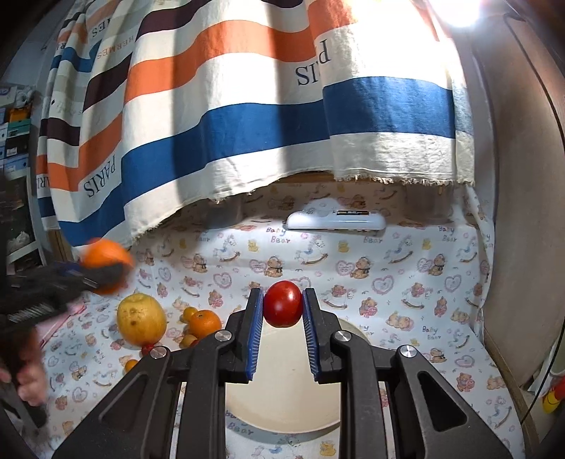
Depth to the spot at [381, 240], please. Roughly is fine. Approximately 284 mm.
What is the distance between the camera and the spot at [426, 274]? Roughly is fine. Approximately 284 mm.
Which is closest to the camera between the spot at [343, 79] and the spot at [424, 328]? The spot at [343, 79].
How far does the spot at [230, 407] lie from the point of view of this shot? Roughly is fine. Approximately 162 mm.
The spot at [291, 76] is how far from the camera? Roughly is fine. Approximately 268 mm.
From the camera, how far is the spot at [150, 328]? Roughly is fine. Approximately 257 mm.
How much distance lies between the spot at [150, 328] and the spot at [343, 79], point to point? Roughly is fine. Approximately 413 mm.
